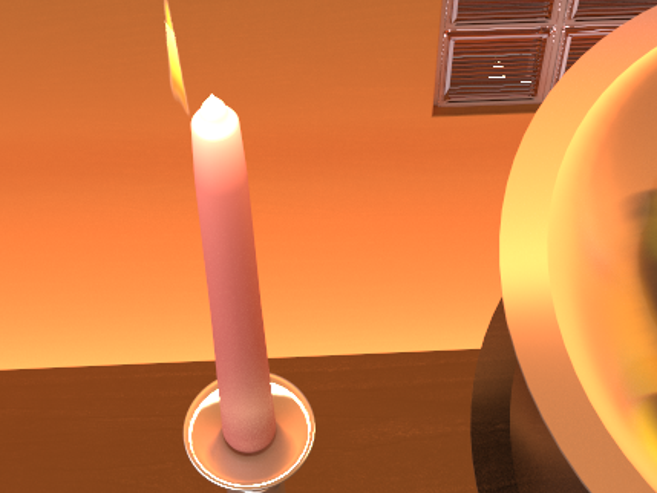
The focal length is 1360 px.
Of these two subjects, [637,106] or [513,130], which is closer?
[637,106]

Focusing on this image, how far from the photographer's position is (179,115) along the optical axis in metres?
0.66

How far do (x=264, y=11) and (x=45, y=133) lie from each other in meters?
0.13

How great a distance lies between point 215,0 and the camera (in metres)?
0.70

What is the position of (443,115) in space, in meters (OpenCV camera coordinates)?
(0.06, -0.06, 0.66)

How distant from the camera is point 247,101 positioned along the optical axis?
2.17ft

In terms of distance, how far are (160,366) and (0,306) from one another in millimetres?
77

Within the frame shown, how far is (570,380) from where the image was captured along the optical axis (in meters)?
0.49

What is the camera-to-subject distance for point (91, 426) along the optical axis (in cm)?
56

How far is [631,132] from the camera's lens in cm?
57

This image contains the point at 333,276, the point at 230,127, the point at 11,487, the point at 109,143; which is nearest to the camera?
the point at 230,127

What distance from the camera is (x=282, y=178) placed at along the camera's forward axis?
0.64m

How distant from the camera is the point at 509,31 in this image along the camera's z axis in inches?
27.1

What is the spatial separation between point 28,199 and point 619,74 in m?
0.27

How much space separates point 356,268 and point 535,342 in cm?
13

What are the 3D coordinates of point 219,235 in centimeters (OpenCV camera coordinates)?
(-3, 0, 32)

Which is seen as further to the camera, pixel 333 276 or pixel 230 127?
pixel 333 276

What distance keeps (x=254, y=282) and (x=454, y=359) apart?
0.25 metres

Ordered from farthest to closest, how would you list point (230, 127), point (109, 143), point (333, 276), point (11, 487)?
point (109, 143), point (333, 276), point (11, 487), point (230, 127)

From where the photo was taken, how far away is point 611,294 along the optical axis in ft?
1.72

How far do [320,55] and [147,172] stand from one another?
4.3 inches

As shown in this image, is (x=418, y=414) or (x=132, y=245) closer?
(x=418, y=414)

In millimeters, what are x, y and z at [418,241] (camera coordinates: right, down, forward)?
(41, -3, 616)
